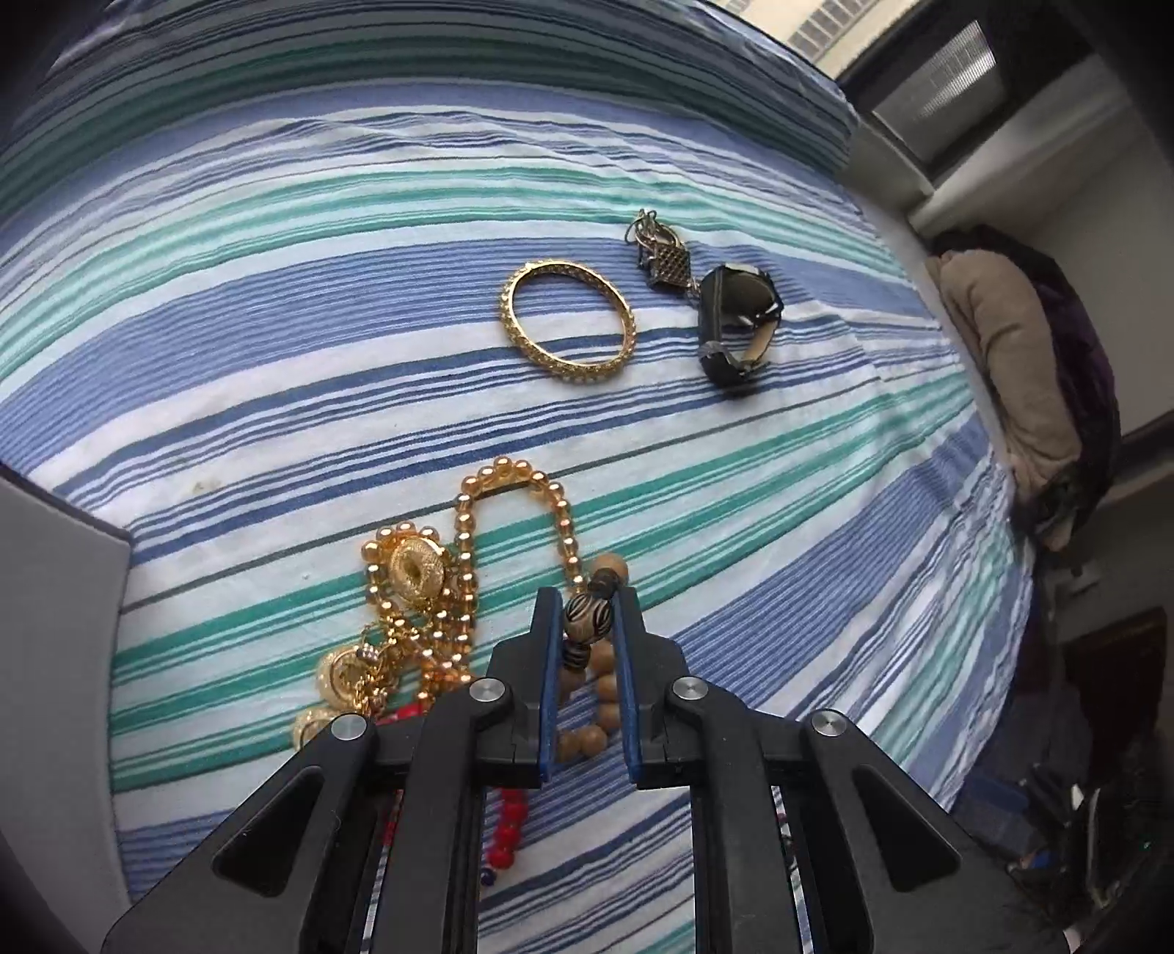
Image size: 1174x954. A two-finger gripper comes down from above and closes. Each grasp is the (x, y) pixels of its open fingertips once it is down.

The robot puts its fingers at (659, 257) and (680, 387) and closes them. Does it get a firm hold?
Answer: No

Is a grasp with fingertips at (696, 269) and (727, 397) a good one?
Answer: Yes

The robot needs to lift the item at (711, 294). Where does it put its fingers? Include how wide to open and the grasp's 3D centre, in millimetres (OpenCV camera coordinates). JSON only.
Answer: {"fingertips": [[682, 302], [776, 361]], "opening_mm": 68, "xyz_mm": [83, -86, 234]}

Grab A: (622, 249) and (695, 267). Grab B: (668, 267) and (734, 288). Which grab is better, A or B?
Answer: A

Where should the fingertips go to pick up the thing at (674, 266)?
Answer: [[615, 239], [693, 264]]

